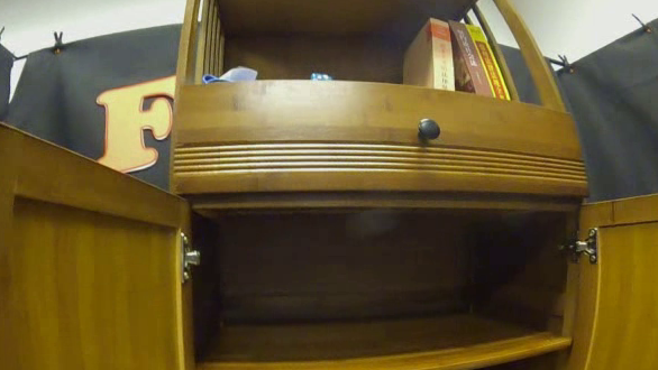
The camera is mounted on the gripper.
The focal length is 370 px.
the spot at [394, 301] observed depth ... 27 cm
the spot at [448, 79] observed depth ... 21 cm
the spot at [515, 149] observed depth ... 15 cm
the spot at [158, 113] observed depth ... 29 cm
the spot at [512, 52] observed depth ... 39 cm
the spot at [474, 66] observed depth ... 21 cm
